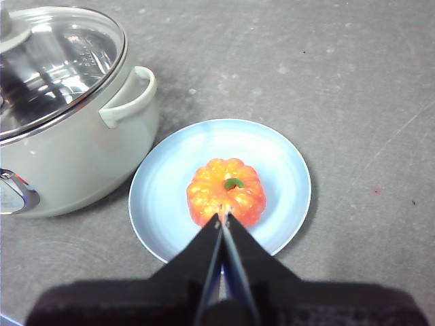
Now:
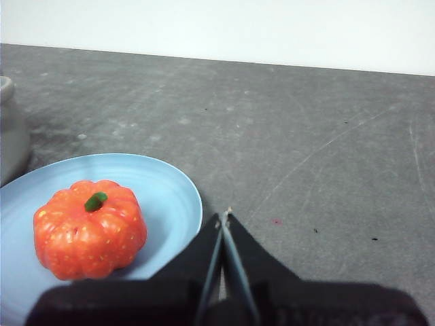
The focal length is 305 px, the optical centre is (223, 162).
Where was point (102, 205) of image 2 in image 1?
[236, 185]
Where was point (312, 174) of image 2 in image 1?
[416, 139]
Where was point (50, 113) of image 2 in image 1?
[160, 63]
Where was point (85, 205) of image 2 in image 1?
[224, 185]
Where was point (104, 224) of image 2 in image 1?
[239, 200]
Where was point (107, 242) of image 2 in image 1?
[243, 214]
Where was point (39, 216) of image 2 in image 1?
[192, 191]
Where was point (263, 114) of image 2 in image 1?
[367, 57]
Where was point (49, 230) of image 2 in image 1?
[202, 204]
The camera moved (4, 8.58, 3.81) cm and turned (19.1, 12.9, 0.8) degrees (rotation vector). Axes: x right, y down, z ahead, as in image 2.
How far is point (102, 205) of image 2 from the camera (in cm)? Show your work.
In image 1: (236, 185)
Lens distortion: small
With the camera's turn undone = (236, 185) rotated by (-19.1, -12.9, -0.8) degrees = (165, 296)
Parallax in y = 296 - 205 = 91 px
Pixels from centre = 296 - 162 = 134 px
Depth = (focal length * move down - pixels from centre * move ahead) / parallax = (305 * 8.58 - 134 * 3.81) / 91 = (2616.9 - 510.54) / 91 = 2106.36 / 91 = 23.1 cm
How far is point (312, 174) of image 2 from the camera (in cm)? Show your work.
In image 1: (416, 139)
Lens distortion: small
With the camera's turn undone = (416, 139) rotated by (-19.1, -12.9, -0.8) degrees = (334, 238)
Parallax in y = 238 - 174 = 64 px
Pixels from centre = 238 - 162 = 76 px
Depth = (focal length * move down - pixels from centre * move ahead) / parallax = (305 * 8.58 - 76 * 3.81) / 64 = (2616.9 - 289.56) / 64 = 2327.34 / 64 = 36.4 cm
